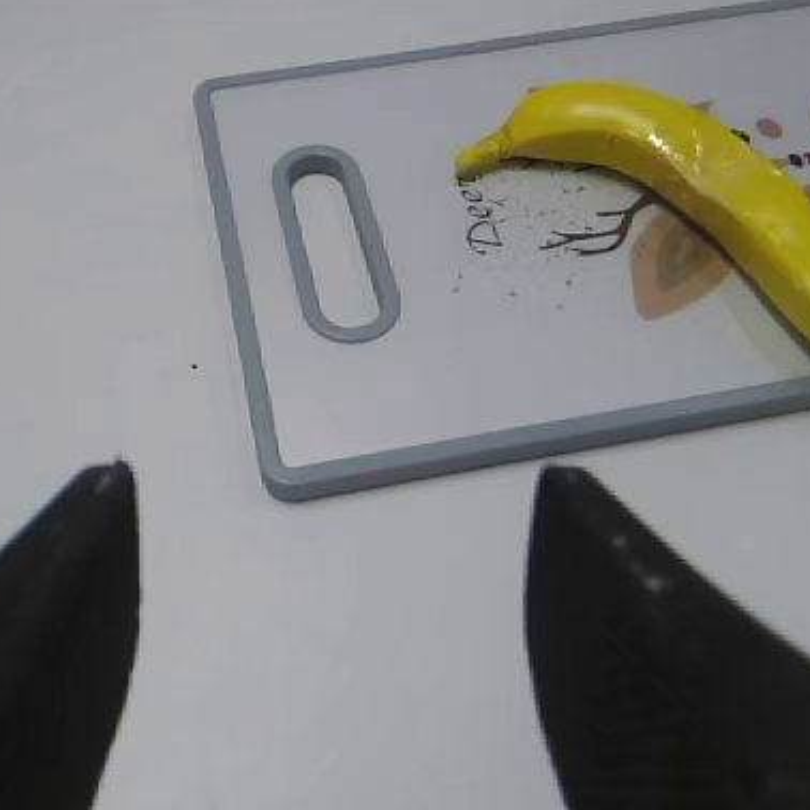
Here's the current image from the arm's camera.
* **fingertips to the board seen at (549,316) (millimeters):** 311
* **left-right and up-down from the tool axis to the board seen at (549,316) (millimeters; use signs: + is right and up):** [90, -92]
